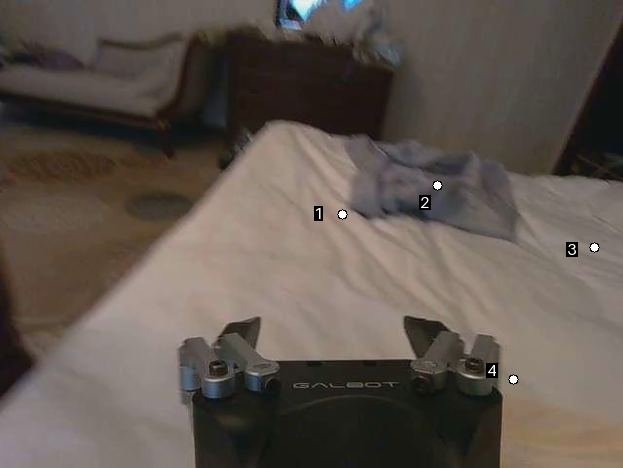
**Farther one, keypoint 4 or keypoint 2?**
keypoint 2

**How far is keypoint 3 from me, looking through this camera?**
0.885 m

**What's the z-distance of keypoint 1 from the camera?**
0.835 m

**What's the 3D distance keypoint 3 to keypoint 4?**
0.589 m

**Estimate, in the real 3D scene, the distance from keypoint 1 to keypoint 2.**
0.224 m

